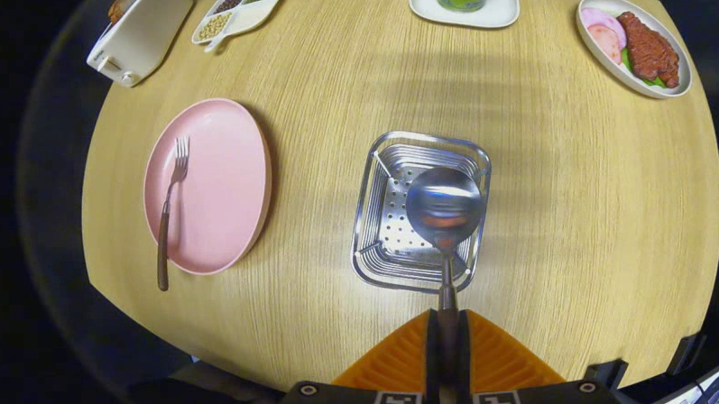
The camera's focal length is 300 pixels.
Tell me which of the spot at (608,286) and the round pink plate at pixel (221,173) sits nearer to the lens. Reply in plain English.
Pretty sure it's the spot at (608,286).

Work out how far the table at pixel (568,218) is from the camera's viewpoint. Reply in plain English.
It's roughly 23.5 cm from the lens.

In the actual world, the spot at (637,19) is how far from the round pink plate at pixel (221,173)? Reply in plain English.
They're about 58.6 cm apart.

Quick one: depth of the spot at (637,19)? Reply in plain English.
Roughly 18.4 cm from the viewpoint.

